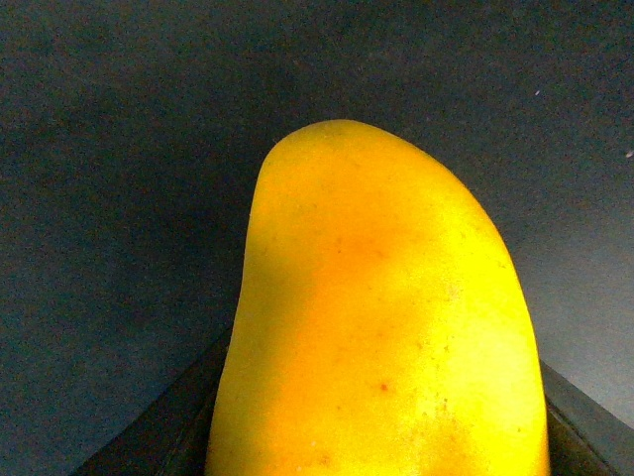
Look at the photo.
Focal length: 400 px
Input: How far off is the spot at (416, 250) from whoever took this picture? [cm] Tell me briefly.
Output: Measured from the camera, the spot at (416, 250) is 6.6cm away.
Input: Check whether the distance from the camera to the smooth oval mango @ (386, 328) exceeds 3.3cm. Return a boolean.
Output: True
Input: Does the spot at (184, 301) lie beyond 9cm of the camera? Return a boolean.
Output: True
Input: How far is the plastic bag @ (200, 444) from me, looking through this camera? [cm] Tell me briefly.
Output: I can't answer that: there isn't a plastic bag in the photo.
